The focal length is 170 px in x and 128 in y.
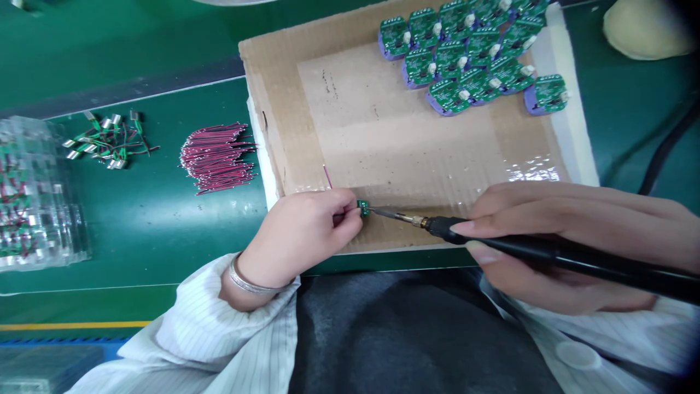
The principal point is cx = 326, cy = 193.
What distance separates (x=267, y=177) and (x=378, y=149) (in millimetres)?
144

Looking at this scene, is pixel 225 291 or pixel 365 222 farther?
pixel 365 222

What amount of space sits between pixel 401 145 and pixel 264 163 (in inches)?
6.68

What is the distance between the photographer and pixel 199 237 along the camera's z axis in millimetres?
242

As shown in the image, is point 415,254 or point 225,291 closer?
point 225,291

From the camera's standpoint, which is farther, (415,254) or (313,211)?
(415,254)

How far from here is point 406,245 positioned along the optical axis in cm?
19.5

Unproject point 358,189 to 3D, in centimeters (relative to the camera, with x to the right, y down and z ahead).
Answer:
(3.8, -0.7, 20.4)

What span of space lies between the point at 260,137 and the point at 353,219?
179 millimetres

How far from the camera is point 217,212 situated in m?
0.235

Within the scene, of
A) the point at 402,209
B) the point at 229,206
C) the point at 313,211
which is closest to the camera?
the point at 313,211

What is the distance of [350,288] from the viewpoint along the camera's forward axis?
17.3cm

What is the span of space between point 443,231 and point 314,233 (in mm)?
90

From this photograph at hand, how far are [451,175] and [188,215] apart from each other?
34.7 cm

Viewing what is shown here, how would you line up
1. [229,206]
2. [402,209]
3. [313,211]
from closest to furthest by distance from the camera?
[313,211] < [402,209] < [229,206]

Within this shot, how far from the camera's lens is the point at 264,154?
0.715ft

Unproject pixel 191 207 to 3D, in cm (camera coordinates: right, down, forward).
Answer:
(-19.1, 2.3, 24.0)

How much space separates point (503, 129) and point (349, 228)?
0.218 metres

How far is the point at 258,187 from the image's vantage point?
22.7cm

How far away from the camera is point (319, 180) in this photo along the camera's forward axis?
8.22 inches

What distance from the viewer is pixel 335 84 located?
202mm

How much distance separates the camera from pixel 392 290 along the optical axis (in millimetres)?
195

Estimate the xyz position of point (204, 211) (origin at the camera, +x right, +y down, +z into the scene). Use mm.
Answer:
(-170, 32, 238)
